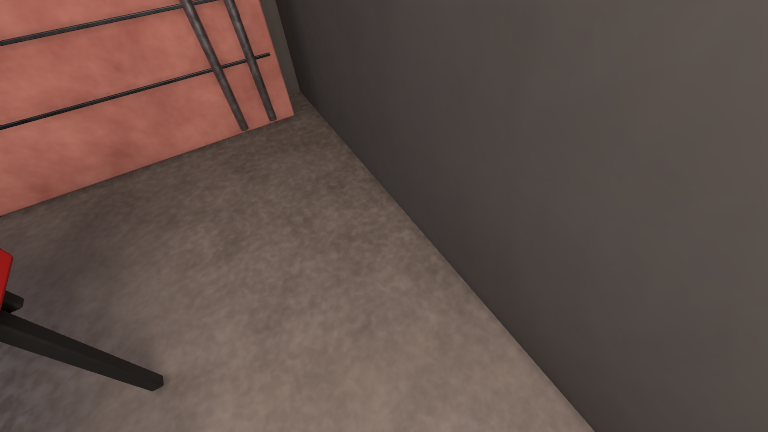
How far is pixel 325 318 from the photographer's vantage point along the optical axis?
157.9 cm

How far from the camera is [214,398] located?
137.0 cm

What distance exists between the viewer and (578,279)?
37.81 inches

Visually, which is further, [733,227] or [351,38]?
[351,38]

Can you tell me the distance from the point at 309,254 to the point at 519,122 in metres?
1.354

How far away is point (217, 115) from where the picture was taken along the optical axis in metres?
2.468

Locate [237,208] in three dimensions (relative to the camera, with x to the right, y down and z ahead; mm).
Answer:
(-1002, -51, 2108)

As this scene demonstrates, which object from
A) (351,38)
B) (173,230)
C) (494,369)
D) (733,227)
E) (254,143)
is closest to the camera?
(733,227)

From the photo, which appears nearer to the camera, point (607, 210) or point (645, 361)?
point (607, 210)

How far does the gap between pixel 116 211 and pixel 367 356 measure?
2040 millimetres

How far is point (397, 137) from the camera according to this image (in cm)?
163.8

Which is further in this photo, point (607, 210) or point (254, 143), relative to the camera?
point (254, 143)

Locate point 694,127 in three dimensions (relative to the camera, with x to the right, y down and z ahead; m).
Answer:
(0.567, -0.162, 0.562)

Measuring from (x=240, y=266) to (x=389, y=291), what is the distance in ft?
2.922

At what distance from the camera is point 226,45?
219.6 cm

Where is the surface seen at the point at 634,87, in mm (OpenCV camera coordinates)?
(501, -257, 617)

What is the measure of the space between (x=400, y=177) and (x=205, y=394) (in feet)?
4.718

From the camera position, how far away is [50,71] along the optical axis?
1830mm

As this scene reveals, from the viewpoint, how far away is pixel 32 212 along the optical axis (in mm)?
2185

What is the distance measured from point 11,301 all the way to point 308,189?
148.1 cm

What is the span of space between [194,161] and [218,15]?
3.516 feet

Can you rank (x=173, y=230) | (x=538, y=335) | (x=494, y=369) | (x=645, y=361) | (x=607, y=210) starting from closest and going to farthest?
(x=607, y=210) → (x=645, y=361) → (x=538, y=335) → (x=494, y=369) → (x=173, y=230)

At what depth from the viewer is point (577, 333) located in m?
1.069
